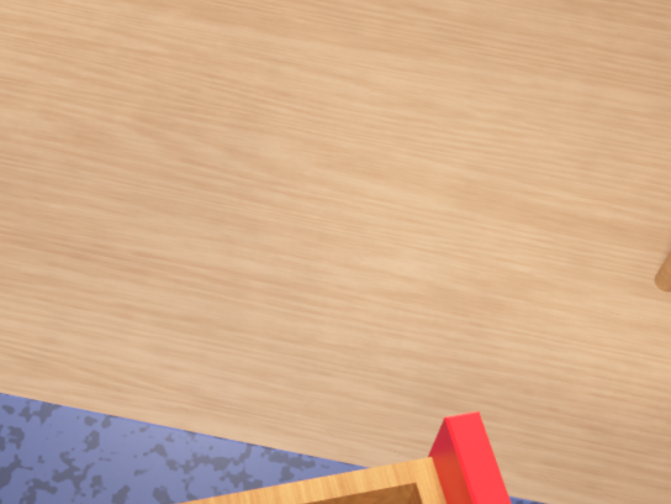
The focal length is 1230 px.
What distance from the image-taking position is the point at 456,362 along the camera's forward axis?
1.351 meters

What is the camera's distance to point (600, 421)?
1.331m

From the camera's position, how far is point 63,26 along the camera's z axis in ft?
5.128

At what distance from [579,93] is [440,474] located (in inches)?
49.42

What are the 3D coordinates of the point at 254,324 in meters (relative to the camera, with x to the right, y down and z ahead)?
(-0.089, 0.079, 1.347)

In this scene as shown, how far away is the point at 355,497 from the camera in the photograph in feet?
1.354

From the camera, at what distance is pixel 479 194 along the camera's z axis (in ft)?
4.885

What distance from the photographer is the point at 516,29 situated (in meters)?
1.658

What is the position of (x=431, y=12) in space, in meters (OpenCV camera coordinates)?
(0.129, -0.322, 1.656)

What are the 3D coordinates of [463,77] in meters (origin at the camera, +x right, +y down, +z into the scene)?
(0.166, -0.227, 1.596)

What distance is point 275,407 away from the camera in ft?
4.243

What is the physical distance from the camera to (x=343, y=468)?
551mm

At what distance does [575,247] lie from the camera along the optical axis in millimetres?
1461
